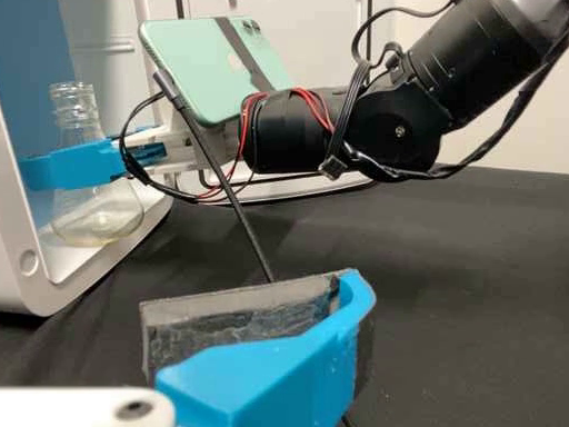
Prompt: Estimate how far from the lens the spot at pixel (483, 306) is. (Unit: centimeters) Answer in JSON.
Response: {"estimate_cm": 38.9}

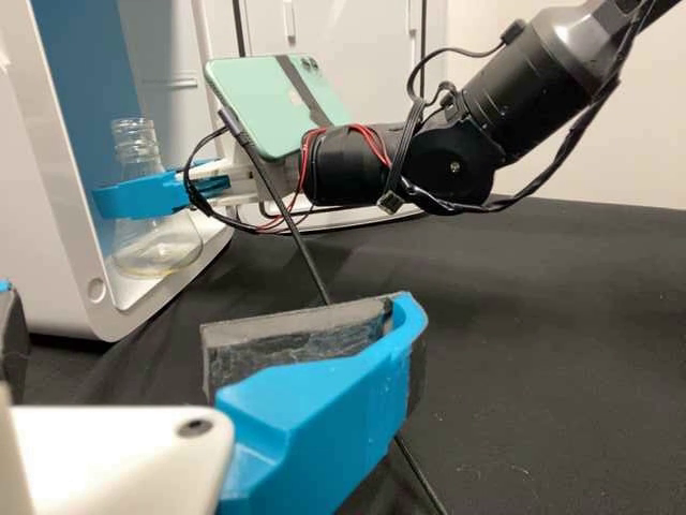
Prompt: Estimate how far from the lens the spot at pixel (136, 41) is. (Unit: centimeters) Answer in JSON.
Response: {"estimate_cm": 49.4}

